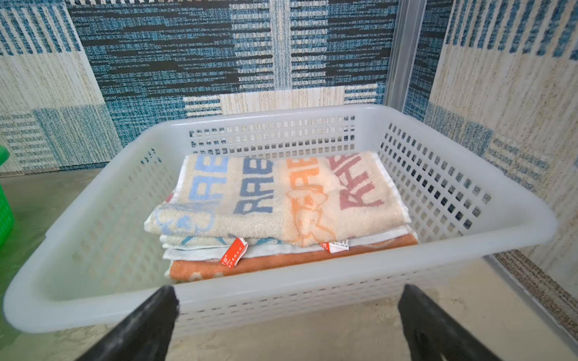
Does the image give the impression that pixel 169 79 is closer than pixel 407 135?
No

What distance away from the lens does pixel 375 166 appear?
259 mm

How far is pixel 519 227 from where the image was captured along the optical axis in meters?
0.15

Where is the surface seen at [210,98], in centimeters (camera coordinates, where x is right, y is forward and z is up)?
(-15.6, 45.2, 15.4)

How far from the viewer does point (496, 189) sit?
18.7 cm

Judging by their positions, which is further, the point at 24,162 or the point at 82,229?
the point at 24,162

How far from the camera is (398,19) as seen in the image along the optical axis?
1.335 ft

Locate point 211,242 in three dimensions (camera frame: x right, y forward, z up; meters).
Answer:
(-0.073, 0.220, -0.054)

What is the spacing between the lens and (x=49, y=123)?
43.4 cm

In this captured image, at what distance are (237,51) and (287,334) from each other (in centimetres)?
41.6

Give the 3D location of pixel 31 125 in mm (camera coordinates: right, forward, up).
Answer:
(-488, 431, 99)

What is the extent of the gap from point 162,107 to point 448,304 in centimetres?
52.0

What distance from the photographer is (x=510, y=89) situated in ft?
0.82

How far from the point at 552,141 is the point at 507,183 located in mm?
92

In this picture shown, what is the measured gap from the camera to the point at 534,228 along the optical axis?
0.15 meters

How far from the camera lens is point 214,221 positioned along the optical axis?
21.3 centimetres

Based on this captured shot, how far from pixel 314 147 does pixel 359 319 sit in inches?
8.74

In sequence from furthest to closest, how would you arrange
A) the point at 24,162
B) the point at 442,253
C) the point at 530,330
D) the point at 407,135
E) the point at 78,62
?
the point at 24,162, the point at 78,62, the point at 407,135, the point at 530,330, the point at 442,253

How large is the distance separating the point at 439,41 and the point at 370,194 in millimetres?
278

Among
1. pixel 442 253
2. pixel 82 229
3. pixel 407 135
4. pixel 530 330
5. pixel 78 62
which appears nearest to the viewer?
pixel 442 253

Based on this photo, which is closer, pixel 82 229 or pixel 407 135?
pixel 82 229

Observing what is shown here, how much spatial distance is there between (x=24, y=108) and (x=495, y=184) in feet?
2.31

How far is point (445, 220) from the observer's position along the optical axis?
0.24 meters
